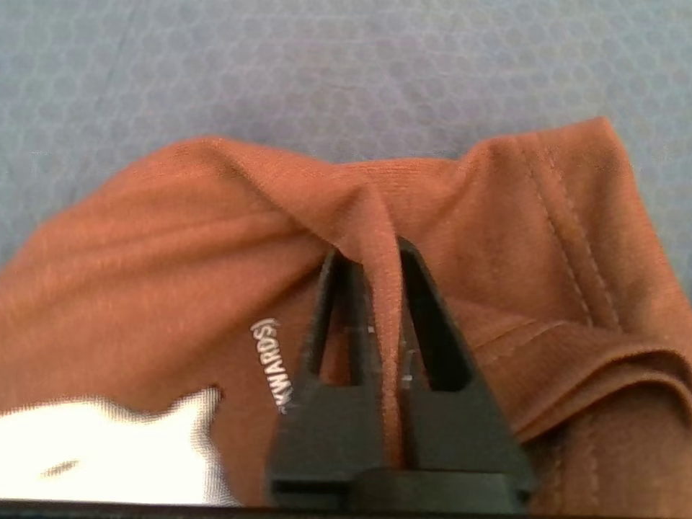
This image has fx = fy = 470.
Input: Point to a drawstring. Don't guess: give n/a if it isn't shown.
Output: n/a
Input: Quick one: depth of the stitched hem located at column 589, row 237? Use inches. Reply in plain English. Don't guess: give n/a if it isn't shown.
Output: Around 5.1 inches.
